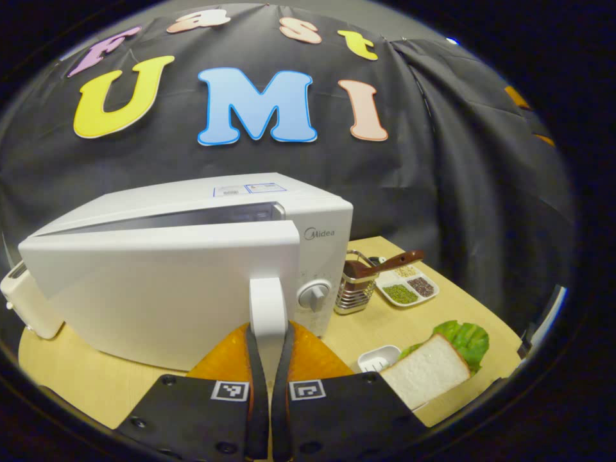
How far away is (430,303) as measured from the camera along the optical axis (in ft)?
1.41

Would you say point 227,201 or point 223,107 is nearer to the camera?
point 227,201

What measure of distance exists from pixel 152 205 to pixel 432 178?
1009mm

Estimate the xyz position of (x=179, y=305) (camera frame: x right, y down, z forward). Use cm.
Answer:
(-9.5, 6.6, 12.4)

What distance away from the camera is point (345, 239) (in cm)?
22.8

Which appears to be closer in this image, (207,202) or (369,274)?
(207,202)

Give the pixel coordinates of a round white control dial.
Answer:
[313, 295]

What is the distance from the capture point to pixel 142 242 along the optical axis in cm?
10.0

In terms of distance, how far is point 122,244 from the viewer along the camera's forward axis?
9.5cm

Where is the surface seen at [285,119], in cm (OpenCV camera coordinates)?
(-5.0, -38.4, 53.3)

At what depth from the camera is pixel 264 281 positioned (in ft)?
0.43

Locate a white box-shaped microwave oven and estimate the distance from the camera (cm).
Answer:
(244, 212), 18.8 cm

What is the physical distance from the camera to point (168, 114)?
37.8cm

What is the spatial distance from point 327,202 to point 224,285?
135mm

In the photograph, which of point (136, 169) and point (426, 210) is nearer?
point (136, 169)

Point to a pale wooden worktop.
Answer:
(83, 378)

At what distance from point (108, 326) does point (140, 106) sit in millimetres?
592

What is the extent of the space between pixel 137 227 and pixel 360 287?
1.214 ft

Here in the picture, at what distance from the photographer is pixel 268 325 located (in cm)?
10.9

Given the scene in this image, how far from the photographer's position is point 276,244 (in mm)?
127
